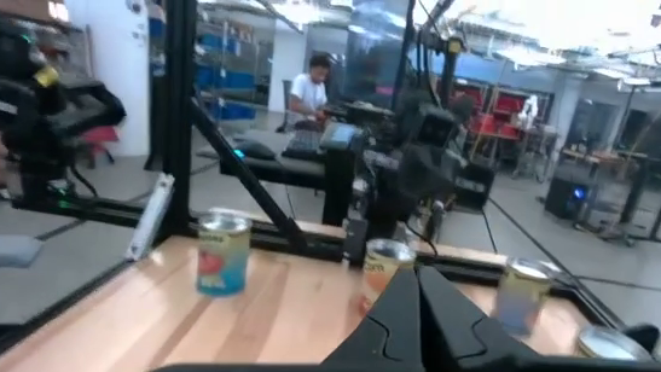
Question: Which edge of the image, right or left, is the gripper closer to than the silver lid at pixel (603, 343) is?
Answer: left

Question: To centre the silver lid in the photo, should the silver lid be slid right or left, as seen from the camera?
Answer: left

